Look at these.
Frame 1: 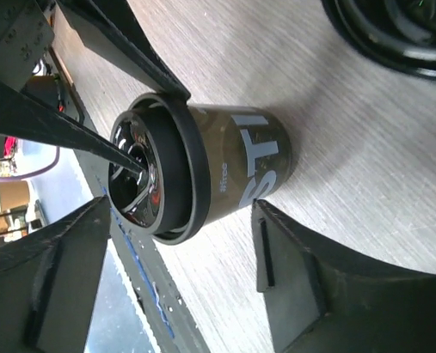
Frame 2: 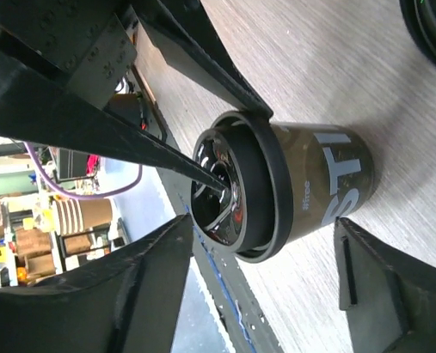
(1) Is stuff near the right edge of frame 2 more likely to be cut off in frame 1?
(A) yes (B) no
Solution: B
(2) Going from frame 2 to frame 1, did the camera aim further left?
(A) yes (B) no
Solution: B
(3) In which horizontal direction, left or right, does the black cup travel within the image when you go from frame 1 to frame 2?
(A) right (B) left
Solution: A
